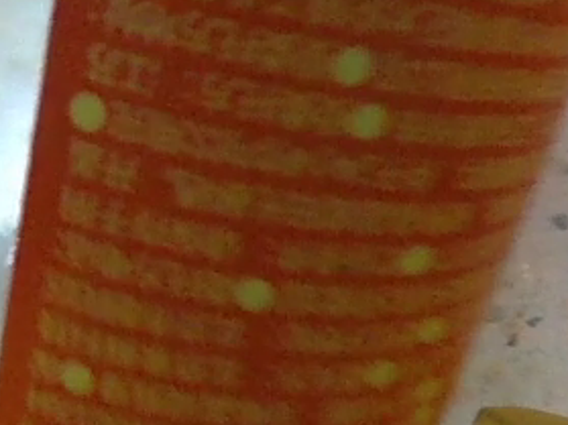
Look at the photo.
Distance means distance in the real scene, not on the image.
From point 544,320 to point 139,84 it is 9 centimetres.
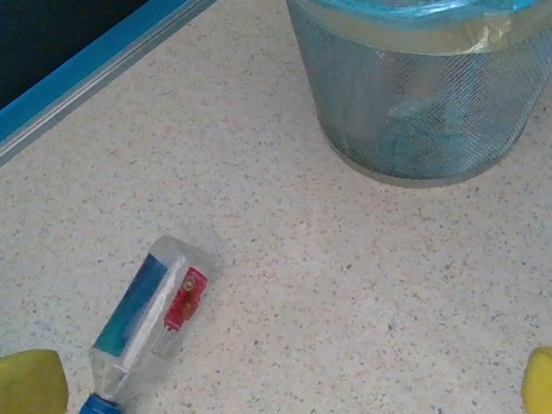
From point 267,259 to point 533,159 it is 27 centimetres.
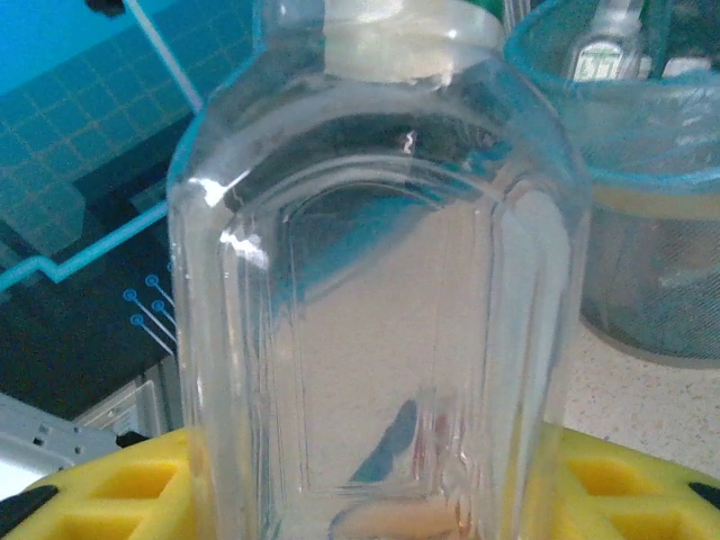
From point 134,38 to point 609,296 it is 57 centimetres.
